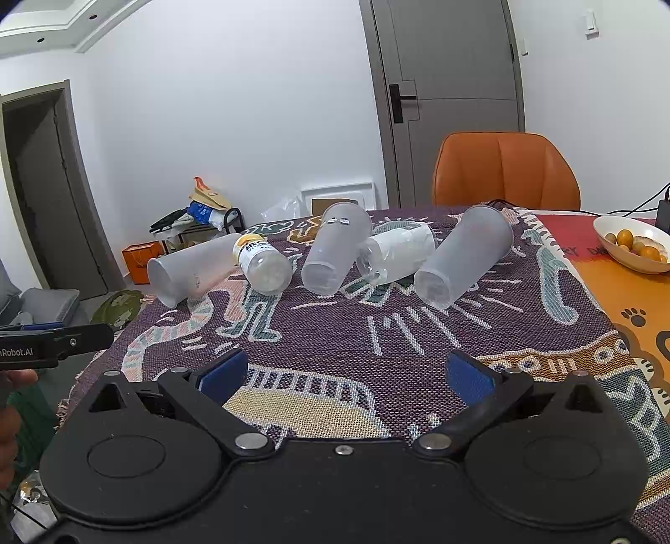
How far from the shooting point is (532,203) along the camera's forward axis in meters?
0.80

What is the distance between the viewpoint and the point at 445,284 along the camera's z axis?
322 millimetres

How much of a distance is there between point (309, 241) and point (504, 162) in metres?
0.66

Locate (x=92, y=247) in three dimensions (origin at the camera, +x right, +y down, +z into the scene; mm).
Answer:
(-2244, -271, 2114)

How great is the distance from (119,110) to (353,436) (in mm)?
2674

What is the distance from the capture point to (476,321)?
0.32m

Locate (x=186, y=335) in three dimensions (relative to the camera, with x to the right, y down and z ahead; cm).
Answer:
(-20.5, 7.6, 36.8)

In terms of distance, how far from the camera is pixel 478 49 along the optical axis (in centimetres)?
128.4

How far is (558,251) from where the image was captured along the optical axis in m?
0.40

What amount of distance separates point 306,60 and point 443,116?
85.8 centimetres

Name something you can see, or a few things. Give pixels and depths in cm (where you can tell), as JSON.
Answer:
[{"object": "tabletop", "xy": [628, 293]}, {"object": "bottle", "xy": [262, 264], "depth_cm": 40.5}]

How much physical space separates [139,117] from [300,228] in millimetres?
2065

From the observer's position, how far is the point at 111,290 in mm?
2327

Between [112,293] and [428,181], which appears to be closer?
[428,181]

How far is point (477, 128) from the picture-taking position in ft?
5.01

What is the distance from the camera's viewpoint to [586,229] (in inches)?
19.07

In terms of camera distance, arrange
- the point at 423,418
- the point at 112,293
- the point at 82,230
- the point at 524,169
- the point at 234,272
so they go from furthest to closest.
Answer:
the point at 112,293, the point at 82,230, the point at 524,169, the point at 234,272, the point at 423,418

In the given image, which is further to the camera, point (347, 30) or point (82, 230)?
point (82, 230)
